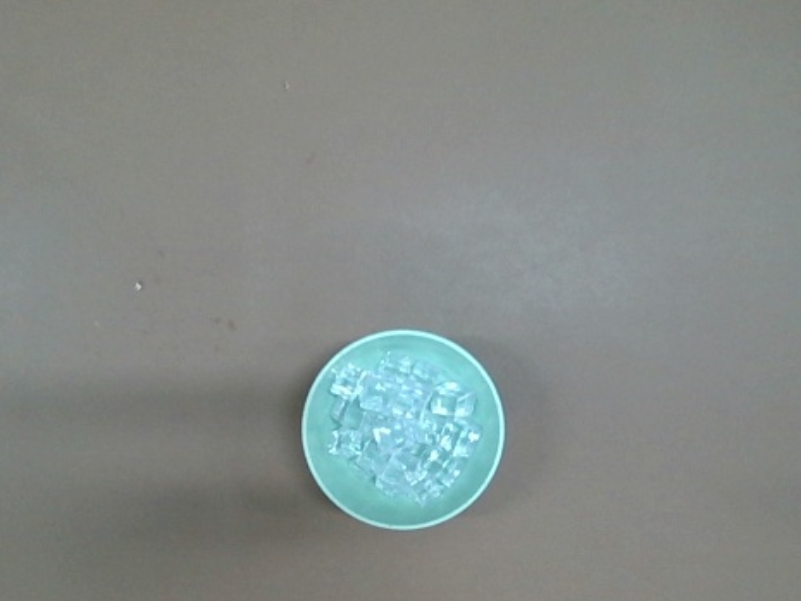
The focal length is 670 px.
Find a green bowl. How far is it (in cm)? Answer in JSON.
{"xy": [341, 483], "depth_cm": 46.1}
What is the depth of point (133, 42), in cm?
45.8
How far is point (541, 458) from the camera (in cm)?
49.5
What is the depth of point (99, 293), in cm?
48.1
